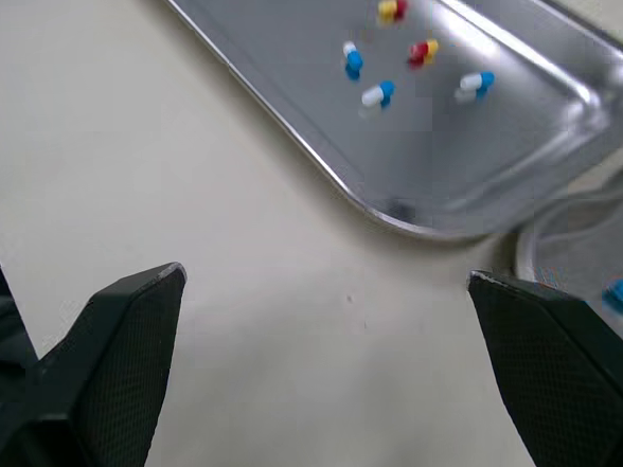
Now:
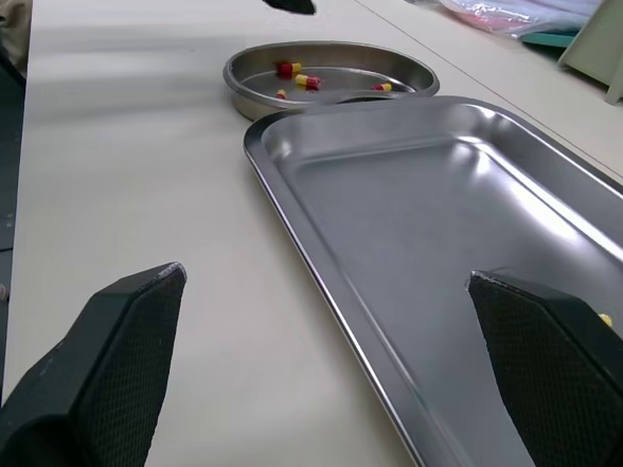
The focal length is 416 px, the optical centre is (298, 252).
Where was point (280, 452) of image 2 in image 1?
[188, 148]
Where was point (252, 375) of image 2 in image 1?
[159, 111]
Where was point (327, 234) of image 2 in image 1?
[207, 15]
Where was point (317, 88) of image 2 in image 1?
out of view
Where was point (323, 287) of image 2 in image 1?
[201, 34]
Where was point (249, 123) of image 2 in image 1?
out of view
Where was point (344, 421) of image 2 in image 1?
[234, 127]
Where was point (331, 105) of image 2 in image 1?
out of view
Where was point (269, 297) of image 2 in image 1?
[163, 63]
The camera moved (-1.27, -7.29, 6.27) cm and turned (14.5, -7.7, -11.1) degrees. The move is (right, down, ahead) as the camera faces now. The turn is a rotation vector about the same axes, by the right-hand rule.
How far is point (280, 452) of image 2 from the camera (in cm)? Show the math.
Same point in image 1: (188, 148)
Lens distortion: small
With the camera's turn undone = (188, 148) rotated by (-14.5, 7.7, 11.1) degrees = (260, 243)
Disparity in y = 243 − 452 = -209 px
Pixels from centre = 243 − 252 = -9 px
Depth = (focal length × move down − pixels from centre × move ahead) / disparity = (416 × (-7.29) − (-9) × 6.27) / (-209) = (-3032.64 − (-56.43)) / (-209) = -2976.21 / (-209) = 14.2 cm
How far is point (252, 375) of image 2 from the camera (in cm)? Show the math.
Same point in image 1: (159, 111)
Lens distortion: small
With the camera's turn undone = (159, 111) rotated by (-14.5, 7.7, 11.1) degrees = (242, 207)
Disparity in y = 207 − 375 = -168 px
Pixels from centre = 207 − 252 = -45 px
Depth = (focal length × move down − pixels from centre × move ahead) / disparity = (416 × (-7.29) − (-45) × 6.27) / (-168) = (-3032.64 − (-282.15)) / (-168) = -2750.49 / (-168) = 16.4 cm
